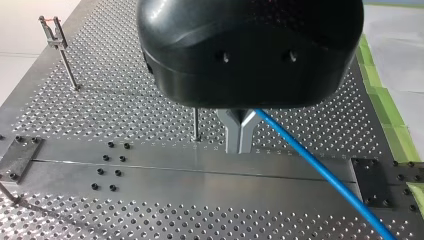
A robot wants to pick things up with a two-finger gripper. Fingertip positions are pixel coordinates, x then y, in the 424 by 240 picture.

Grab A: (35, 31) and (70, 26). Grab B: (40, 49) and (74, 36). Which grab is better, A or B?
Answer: A

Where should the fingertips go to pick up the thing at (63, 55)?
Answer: [[37, 31], [67, 24]]

